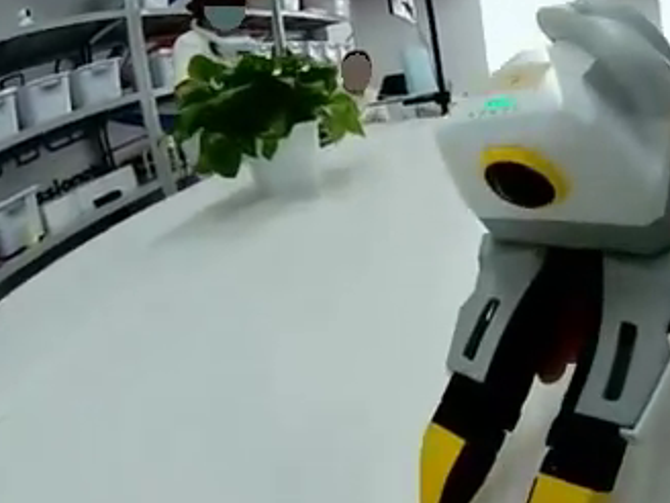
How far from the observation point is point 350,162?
98.9cm

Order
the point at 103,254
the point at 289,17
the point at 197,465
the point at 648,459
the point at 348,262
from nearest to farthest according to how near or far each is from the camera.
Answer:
the point at 648,459 < the point at 197,465 < the point at 348,262 < the point at 103,254 < the point at 289,17

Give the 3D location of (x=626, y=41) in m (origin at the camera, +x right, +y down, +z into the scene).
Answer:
(0.075, -0.064, 0.091)

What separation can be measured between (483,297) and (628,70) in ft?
0.343

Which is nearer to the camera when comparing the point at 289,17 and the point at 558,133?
the point at 558,133

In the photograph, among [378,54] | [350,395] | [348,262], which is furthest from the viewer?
[378,54]

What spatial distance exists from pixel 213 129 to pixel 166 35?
2720 millimetres

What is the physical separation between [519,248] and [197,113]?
690 millimetres

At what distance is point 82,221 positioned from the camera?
6.437 ft

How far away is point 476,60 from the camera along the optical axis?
4.989 meters

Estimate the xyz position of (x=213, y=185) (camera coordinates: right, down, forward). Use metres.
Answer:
(-0.350, -0.197, 1.201)

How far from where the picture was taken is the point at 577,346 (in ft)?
0.519

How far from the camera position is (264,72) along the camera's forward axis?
717 mm

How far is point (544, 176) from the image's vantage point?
114 millimetres

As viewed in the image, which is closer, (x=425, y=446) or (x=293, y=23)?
(x=425, y=446)

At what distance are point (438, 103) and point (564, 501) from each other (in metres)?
2.110

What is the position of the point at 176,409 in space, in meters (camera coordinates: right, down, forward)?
(-0.112, 0.100, 0.268)

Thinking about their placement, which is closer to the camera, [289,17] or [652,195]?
[652,195]

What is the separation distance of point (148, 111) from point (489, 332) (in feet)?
8.227

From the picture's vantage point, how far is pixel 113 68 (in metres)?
1.984

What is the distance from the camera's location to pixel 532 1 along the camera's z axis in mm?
4388

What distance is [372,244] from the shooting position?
0.464 metres

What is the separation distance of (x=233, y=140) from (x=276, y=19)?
3.010 meters
